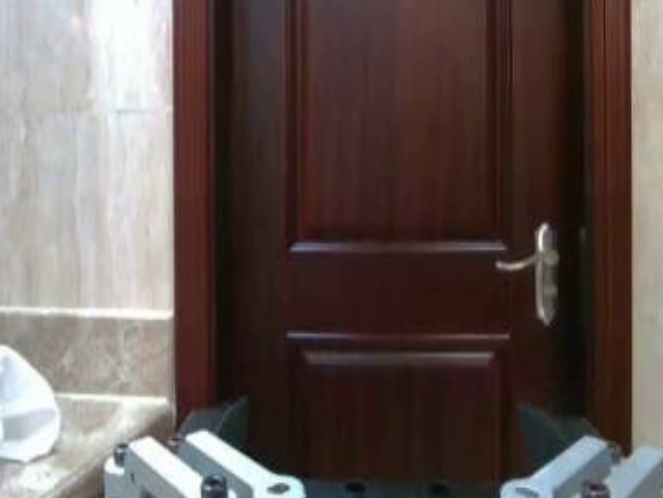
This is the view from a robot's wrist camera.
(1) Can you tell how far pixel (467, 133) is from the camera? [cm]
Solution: 110.1 centimetres.
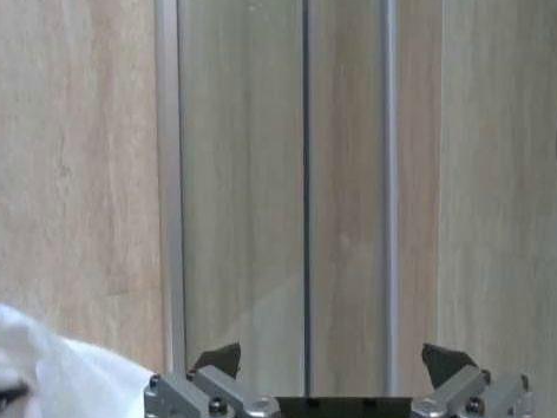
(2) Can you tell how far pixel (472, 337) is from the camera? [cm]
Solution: 104.9 centimetres.
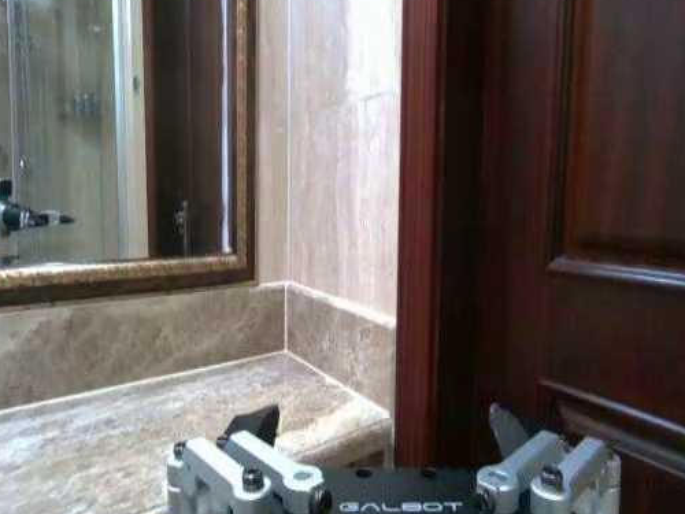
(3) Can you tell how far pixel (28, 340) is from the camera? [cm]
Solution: 74.0 centimetres.
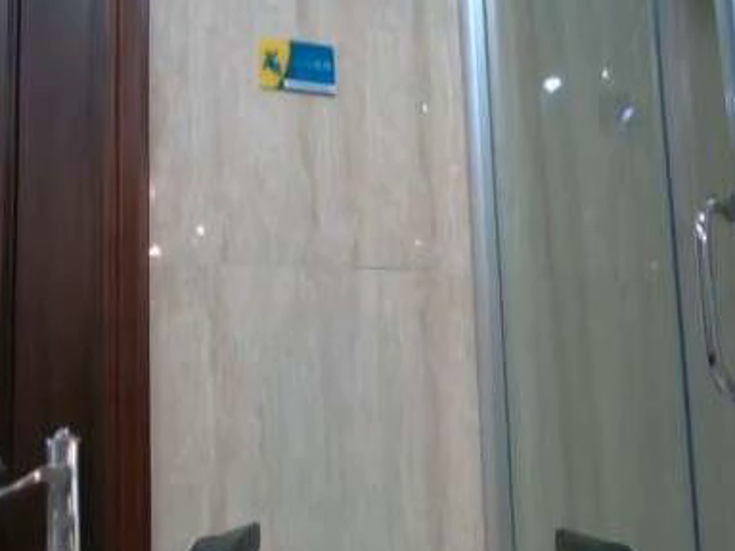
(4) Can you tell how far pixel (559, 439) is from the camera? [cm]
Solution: 85.0 centimetres.
